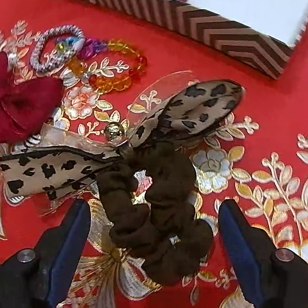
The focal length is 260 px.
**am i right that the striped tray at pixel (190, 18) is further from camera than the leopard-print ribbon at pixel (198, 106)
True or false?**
true

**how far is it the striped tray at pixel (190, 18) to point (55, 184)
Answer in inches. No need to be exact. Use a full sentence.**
Measured point to point, the striped tray at pixel (190, 18) and point (55, 184) are 6 inches apart.

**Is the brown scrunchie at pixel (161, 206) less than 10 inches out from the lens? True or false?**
true

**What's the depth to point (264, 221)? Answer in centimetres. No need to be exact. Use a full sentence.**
The camera is separated from point (264, 221) by 14 centimetres.

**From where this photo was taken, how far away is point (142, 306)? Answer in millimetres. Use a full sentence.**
The camera sees point (142, 306) at a depth of 131 millimetres.

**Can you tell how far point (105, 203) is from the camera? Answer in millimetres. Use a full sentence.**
Point (105, 203) lies at roughly 138 millimetres from the camera.

